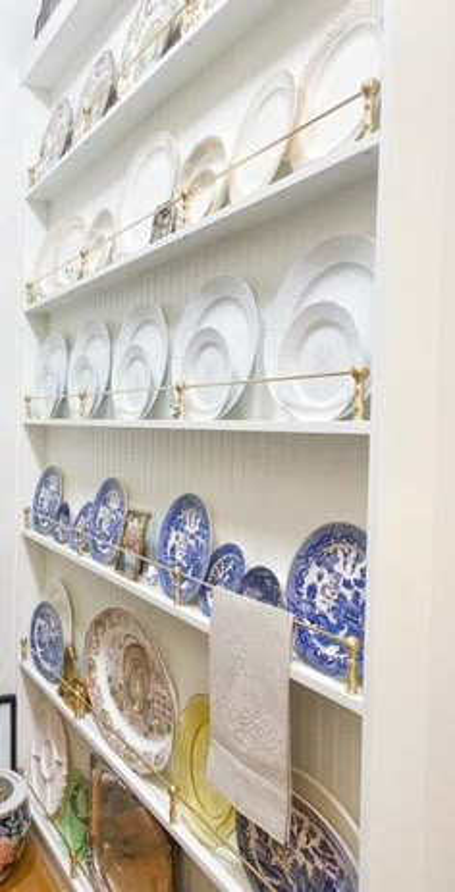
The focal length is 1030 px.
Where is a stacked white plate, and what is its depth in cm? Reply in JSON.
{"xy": [322, 328], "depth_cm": 167.8}
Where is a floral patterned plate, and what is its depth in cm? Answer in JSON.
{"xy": [130, 690], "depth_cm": 236.8}
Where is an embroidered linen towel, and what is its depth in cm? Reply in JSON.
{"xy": [251, 709], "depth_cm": 174.0}
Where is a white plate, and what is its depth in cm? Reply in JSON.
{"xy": [324, 284], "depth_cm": 168.5}
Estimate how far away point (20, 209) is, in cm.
301.4
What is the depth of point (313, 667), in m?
1.643
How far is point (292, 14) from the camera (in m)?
1.798
